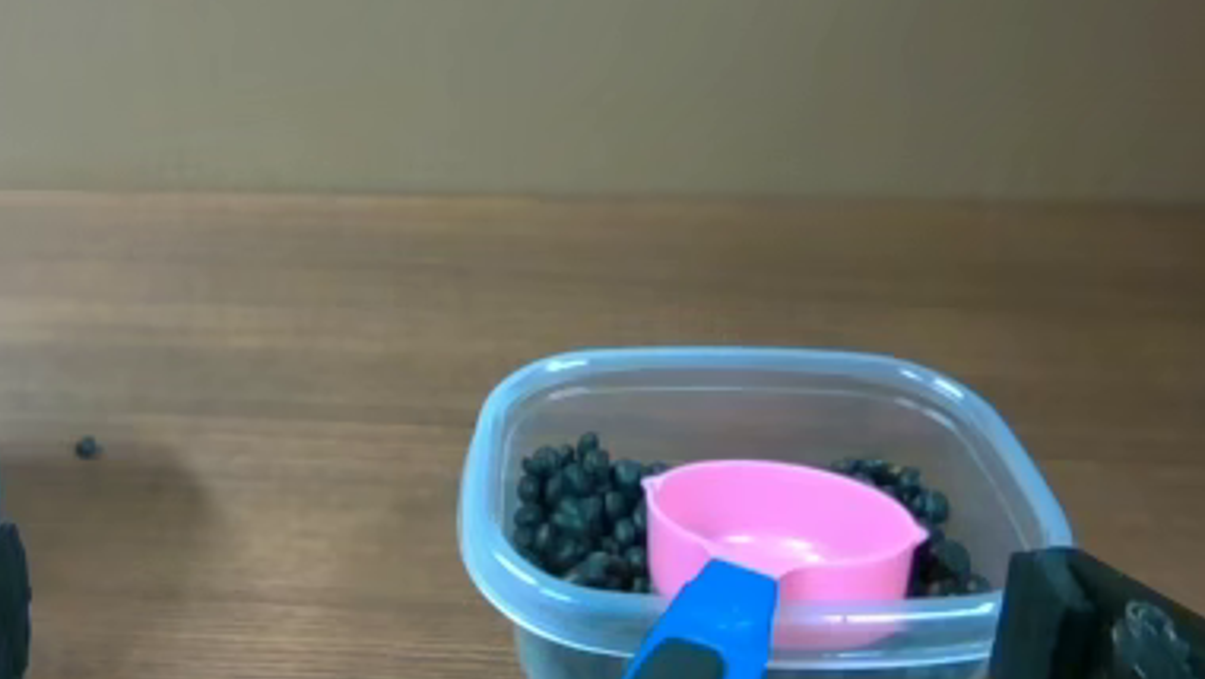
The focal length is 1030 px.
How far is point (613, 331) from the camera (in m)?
0.496
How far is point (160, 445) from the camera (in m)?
0.413
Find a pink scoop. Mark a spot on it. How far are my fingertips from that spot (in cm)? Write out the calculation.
Where the fingertips would meet: at (526, 595), depth ≈ 9.5 cm
Pink scoop: at (797, 521), depth ≈ 30.9 cm
Forward = object depth − fingertip depth = 30.9 − 9.5 = 21.4 cm
Right of the fingertips ≈ 8.1 cm
Down from the fingertips ≈ 5.7 cm
Total distance = √(forward² + right² + down²) = √(21.4² + 8.1² + 5.7²) = 23.6 cm
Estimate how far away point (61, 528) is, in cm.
37.1
